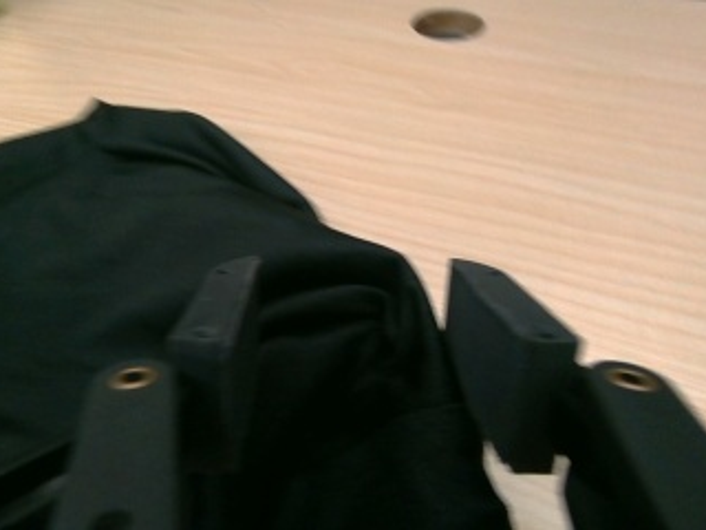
> Need to know the nearer one: the cloth at 332,321 or the surface at 265,82.
cloth at 332,321
> What distance separates the surface at 7,330 from the surface at 526,261, in metres? Number only.
0.211
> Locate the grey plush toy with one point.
not in this picture
> Checking: how far is the surface at 614,160 from my camera right now, in metres? Number only.
0.244
